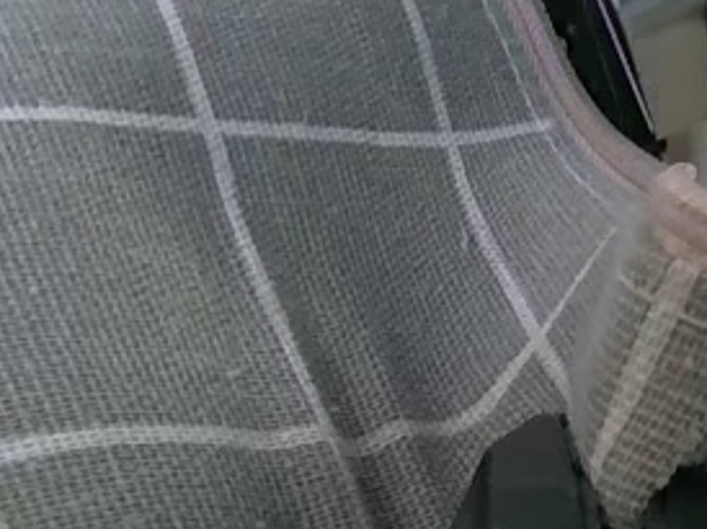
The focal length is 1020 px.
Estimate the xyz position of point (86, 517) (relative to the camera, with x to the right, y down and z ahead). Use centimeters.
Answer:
(-2.3, 2.2, 8.9)

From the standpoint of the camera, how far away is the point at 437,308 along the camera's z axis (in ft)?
0.42

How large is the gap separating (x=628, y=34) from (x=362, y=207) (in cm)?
4.4

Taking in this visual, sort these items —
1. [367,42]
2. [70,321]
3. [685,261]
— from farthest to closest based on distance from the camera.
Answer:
[367,42] → [70,321] → [685,261]

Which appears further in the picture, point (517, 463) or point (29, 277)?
point (29, 277)

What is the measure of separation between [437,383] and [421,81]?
49 millimetres

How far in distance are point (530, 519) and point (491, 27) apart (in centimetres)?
10.3

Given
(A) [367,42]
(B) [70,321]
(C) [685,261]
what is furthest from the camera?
(A) [367,42]

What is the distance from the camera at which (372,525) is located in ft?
0.34

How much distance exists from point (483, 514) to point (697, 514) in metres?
0.01

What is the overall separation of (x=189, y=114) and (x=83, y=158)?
16 mm

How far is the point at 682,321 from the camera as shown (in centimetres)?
6.9

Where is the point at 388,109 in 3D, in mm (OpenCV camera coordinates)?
(5, -21, 144)

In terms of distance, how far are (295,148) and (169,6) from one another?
0.03 m

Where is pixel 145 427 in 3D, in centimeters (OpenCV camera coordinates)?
(-1.9, 1.5, 9.8)

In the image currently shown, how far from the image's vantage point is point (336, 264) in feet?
0.42

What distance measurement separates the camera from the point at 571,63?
15.8cm

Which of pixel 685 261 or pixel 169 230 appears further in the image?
pixel 169 230

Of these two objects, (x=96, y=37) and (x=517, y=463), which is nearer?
(x=517, y=463)

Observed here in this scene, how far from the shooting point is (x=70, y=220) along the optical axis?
113 mm

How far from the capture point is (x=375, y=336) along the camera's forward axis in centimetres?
12.3

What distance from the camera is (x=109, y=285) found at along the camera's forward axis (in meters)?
0.11

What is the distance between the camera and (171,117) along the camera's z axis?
0.13m
